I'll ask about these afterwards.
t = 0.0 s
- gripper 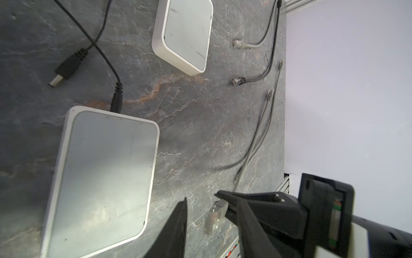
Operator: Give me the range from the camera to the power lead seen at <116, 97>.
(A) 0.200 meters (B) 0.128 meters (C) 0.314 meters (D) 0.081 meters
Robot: (B)
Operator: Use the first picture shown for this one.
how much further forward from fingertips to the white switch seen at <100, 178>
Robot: 0.024 meters
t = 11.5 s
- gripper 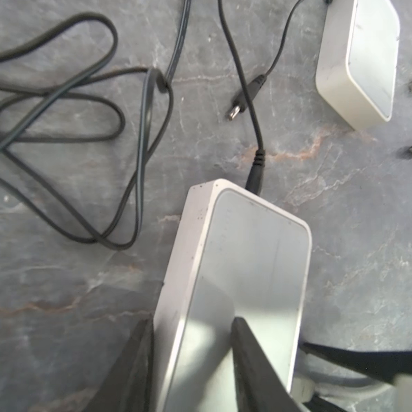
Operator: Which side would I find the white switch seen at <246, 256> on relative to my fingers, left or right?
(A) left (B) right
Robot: (B)
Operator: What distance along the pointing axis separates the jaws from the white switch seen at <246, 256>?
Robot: 0.019 meters
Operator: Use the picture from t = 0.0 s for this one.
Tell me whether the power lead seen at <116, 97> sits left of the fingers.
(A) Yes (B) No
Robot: (A)
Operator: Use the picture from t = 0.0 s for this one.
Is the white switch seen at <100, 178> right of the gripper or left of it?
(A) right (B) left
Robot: (B)
